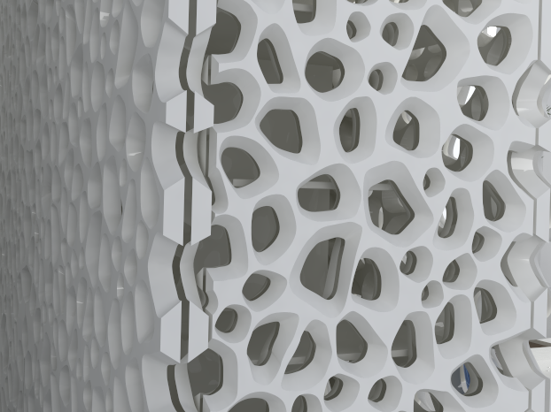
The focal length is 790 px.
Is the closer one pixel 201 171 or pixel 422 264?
pixel 201 171

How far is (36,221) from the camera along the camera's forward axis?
135 inches

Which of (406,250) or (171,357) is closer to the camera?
(171,357)

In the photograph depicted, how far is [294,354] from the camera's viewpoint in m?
2.20

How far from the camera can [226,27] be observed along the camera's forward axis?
2372 mm

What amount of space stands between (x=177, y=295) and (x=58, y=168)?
1.30 metres

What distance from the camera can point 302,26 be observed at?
2011mm

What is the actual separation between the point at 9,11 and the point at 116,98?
2511 mm

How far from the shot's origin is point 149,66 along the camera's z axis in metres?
2.02

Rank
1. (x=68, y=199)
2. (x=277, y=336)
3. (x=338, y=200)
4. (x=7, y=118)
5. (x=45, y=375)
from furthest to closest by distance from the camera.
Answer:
1. (x=7, y=118)
2. (x=45, y=375)
3. (x=68, y=199)
4. (x=338, y=200)
5. (x=277, y=336)

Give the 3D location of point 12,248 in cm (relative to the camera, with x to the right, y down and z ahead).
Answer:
(-138, 23, 407)

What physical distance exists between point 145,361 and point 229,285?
0.97ft

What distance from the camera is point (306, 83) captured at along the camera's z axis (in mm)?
1981

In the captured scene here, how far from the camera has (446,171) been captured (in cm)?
218

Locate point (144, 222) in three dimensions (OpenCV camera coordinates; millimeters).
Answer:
(-328, 41, 1957)

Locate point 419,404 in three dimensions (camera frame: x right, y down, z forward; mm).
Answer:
(541, 749, 3011)

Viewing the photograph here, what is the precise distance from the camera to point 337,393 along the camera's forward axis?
7.19ft

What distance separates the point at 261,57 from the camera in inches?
114

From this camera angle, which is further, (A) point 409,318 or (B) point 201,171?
(A) point 409,318

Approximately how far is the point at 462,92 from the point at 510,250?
2.07ft

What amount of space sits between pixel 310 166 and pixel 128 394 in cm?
77

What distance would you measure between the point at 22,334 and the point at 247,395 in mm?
2121

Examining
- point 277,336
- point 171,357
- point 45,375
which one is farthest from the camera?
point 45,375
